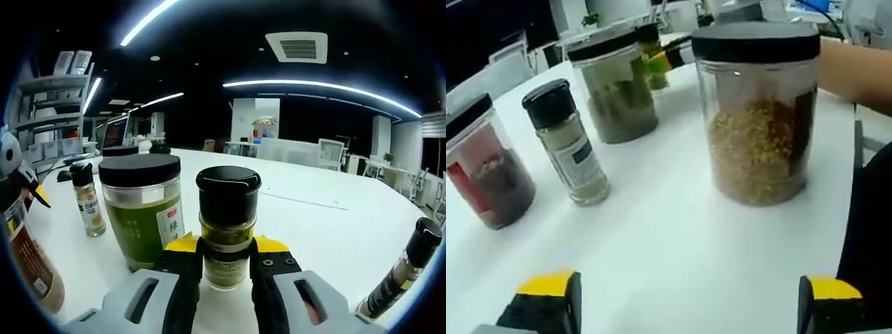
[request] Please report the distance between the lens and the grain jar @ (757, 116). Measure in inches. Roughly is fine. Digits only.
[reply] 5
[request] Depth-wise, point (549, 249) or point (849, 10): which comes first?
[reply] point (549, 249)
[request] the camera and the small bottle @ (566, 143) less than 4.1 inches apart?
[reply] nope
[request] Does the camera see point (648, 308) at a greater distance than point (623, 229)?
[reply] nope
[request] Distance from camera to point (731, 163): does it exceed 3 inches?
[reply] yep
